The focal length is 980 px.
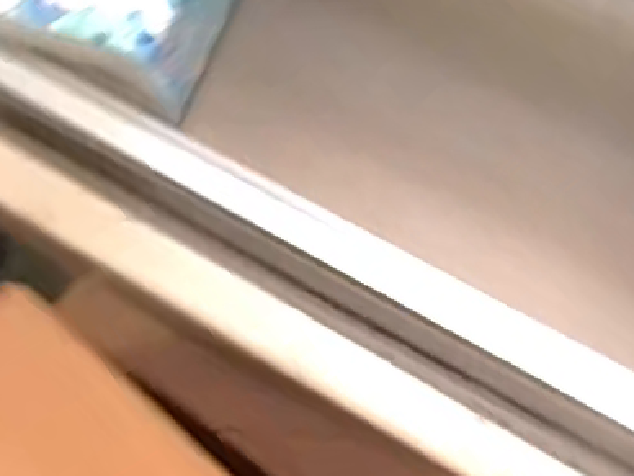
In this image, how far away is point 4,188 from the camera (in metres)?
0.463

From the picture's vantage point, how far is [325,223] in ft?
1.381

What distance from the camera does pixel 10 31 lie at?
0.412 m

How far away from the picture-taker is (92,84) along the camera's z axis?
1.342 ft

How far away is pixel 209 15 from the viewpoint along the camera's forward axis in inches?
17.35

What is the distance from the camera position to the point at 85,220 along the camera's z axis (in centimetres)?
44.7
